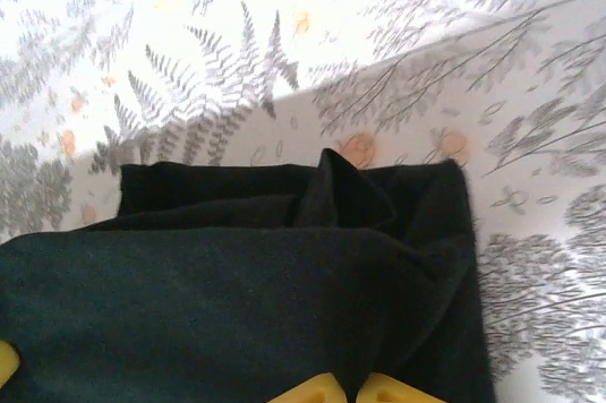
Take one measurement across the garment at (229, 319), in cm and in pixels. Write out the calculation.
Real size ~ 19.7 cm
Edges: (16, 347), (477, 287)
Size in the image = sqrt((477 - 16)**2 + (347 - 287)**2) = 465 px
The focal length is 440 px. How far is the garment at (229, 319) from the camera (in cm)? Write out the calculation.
Distance = focal length * real size / size in the image = 440 * 19.7 / 465 = 18.6 cm
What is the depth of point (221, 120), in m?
0.24
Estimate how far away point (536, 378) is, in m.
0.17
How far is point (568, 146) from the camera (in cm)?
17.4
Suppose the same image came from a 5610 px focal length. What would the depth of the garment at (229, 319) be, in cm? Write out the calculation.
Distance = focal length * real size / size in the image = 5610 * 19.7 / 465 = 237.7 cm
